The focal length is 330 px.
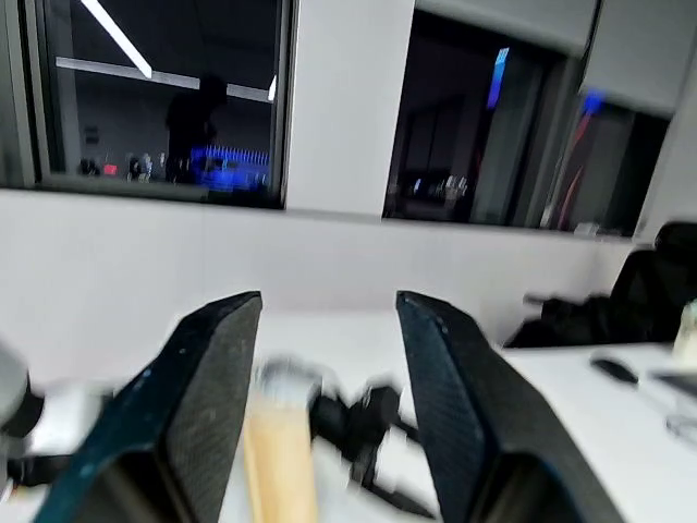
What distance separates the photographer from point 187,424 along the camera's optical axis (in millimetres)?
59

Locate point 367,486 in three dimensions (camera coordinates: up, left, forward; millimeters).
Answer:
(-187, -23, 301)

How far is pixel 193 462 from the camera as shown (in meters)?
0.060

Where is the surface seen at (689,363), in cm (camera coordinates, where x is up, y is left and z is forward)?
(-21.1, -88.8, 83.0)

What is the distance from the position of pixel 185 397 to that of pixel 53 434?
1.004 feet

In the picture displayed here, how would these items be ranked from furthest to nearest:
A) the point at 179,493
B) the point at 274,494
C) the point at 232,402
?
the point at 274,494
the point at 232,402
the point at 179,493

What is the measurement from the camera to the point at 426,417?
76 millimetres

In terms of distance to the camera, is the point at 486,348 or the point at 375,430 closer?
the point at 486,348

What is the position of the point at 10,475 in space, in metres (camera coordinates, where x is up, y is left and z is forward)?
(-0.156, 0.264, 0.254)

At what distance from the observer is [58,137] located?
1.117m

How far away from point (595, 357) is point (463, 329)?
3.223ft

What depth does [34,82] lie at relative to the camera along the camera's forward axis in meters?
1.043

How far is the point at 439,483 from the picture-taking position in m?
0.071

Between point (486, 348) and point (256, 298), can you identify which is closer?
point (486, 348)

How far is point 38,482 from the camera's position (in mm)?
258

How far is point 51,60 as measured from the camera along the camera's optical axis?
1053mm

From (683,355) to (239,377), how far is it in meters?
1.192

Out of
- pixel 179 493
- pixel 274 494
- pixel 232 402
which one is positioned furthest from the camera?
pixel 274 494

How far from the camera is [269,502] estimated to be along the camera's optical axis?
0.286m

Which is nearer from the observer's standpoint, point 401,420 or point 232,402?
point 232,402

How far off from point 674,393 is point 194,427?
39.36 inches

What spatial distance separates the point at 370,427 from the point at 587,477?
275 mm

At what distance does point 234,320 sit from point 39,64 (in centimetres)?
152.0
